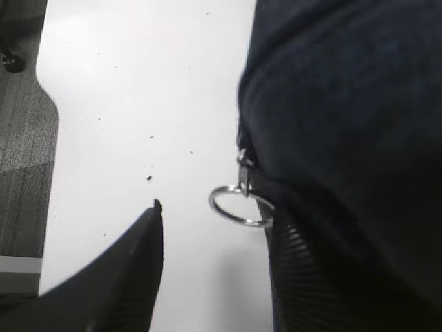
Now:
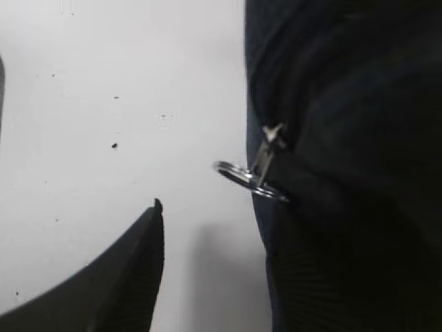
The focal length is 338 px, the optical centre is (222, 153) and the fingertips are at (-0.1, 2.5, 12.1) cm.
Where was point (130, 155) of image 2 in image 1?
[161, 186]
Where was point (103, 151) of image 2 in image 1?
[139, 183]
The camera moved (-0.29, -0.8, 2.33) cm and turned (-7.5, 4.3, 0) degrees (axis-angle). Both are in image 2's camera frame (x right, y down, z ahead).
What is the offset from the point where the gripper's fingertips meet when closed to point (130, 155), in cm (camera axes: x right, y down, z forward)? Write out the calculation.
In image 1: (161, 186)
Lens distortion: small
Without the rotation = (161, 186) rotated by (7.5, -4.3, 0) degrees = (135, 142)
Parallax in y = 142 − 155 = -13 px
Pixels from centre = 142 − 153 = -11 px
Depth = (focal length × move down − pixels from centre × move ahead) ÷ parallax = (338 × (-0.8) − (-11) × 2.33) ÷ (-13) = (-270.4 − (-25.63)) ÷ (-13) = -244.77 ÷ (-13) = 18.8 cm
Right of the camera = (x − centre x) × depth ÷ focal length = (130 − 222) × 18.8 ÷ 338 = -5.1 cm
Down from the camera = (y − centre y) × depth ÷ focal length = (155 − 153) × 18.8 ÷ 338 = 0.1 cm
Offset = (right, down, depth) − fingertips = (-5.1, 0.1, 18.8) − (-0.1, 2.5, 12.1) = (-5.0, -2.4, 6.7) cm
Between the fingers? no
